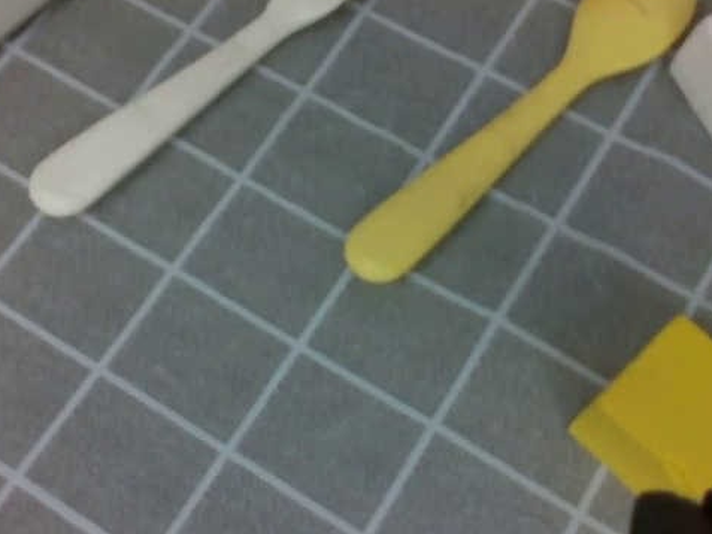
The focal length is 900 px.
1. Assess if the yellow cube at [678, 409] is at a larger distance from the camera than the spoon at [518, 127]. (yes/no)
No.
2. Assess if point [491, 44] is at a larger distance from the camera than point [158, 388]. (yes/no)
Yes.
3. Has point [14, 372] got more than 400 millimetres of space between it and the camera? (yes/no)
No.
